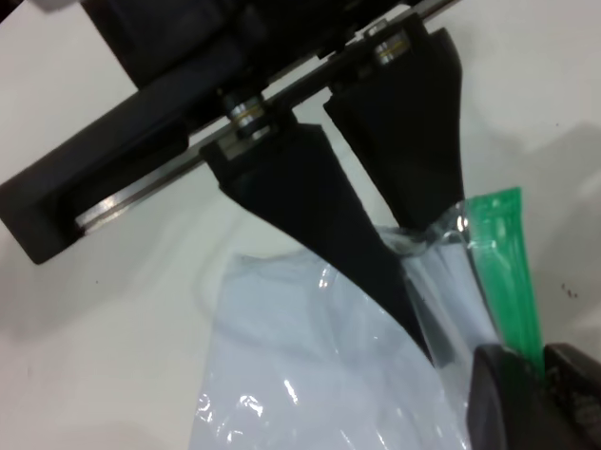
depth separation the surface at (306, 383) to the surface at (112, 316) = 8 centimeters.
the surface at (184, 424) depth from viewpoint = 30 centimeters.
depth of the surface at (96, 156) = 13 centimeters.
the surface at (69, 277)/the surface at (249, 275) closer to camera = The surface at (249, 275).
the surface at (401, 358) depth = 25 centimeters.
